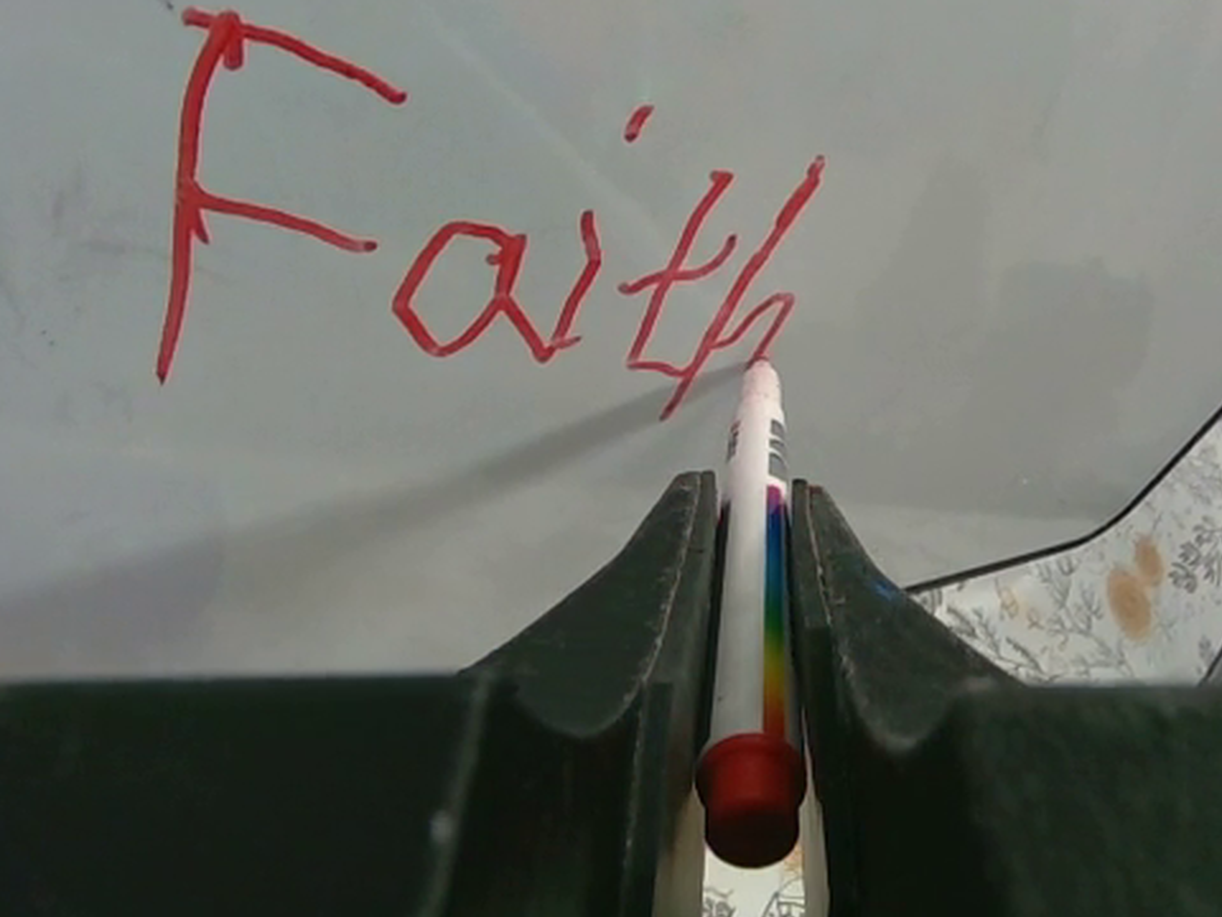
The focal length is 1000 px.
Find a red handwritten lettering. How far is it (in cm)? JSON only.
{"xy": [227, 34], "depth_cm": 11.4}
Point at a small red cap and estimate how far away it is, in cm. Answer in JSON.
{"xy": [752, 773], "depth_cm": 8.8}
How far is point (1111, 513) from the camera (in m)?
0.428
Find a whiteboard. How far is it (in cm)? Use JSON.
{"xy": [991, 72], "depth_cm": 18.6}
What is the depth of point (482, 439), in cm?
18.7
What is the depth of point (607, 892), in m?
0.059
